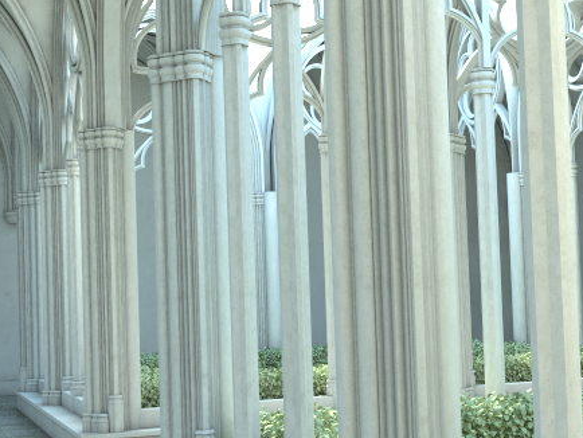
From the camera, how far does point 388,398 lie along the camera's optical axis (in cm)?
593

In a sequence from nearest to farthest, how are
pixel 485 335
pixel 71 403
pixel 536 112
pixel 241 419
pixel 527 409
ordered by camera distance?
pixel 536 112, pixel 241 419, pixel 527 409, pixel 485 335, pixel 71 403

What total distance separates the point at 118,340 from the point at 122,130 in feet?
8.54

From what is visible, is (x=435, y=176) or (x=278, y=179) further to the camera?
(x=278, y=179)

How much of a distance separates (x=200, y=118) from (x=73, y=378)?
8283 mm

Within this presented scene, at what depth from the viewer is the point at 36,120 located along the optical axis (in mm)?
22474

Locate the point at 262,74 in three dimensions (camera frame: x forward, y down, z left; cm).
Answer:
(1580, -190, 37)

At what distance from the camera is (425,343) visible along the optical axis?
590cm

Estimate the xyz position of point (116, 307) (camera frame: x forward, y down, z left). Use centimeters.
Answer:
(1465, 107, 212)

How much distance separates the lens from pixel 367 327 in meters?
6.00

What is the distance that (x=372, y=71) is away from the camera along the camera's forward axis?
6077mm

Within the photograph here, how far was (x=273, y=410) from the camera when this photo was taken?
607 inches

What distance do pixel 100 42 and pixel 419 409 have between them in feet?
33.1

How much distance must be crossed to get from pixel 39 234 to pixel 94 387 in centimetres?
822

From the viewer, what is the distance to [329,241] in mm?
15841

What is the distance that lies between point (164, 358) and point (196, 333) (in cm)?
40

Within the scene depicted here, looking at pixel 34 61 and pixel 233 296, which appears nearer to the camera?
pixel 233 296

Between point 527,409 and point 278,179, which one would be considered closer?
point 278,179

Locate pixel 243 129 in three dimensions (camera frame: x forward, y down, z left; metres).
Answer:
(9.02, -0.67, 0.35)

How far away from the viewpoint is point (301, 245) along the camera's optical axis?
7768 mm

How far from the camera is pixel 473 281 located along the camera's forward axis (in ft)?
99.7

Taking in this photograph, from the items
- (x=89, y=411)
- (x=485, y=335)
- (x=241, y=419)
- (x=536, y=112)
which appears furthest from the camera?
(x=89, y=411)

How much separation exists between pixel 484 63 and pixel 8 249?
1764 cm
